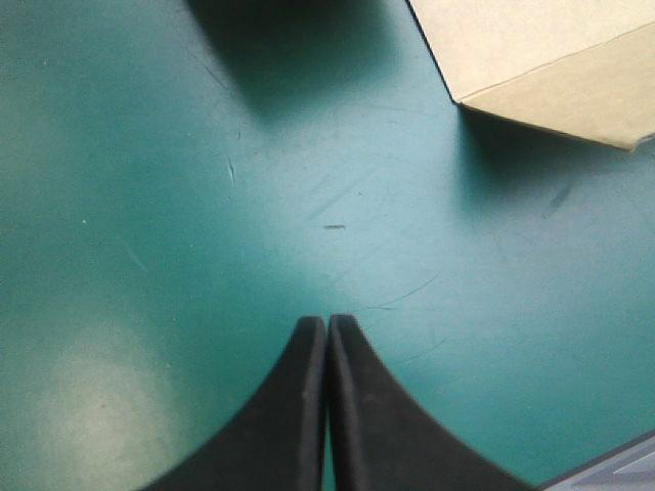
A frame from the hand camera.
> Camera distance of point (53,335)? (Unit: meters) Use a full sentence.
The estimated depth of point (53,335) from the camera is 0.212 m.
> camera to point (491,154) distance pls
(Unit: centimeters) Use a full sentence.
Point (491,154) sits 22.9 cm from the camera.
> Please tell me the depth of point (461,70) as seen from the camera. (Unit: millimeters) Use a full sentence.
The camera is separated from point (461,70) by 234 mm.
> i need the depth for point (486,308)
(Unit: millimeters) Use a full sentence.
The camera is separated from point (486,308) by 219 mm.
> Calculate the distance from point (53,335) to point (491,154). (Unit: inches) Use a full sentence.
From point (53,335) to point (491,154) it is 8.0 in.
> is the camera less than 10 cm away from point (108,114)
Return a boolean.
false
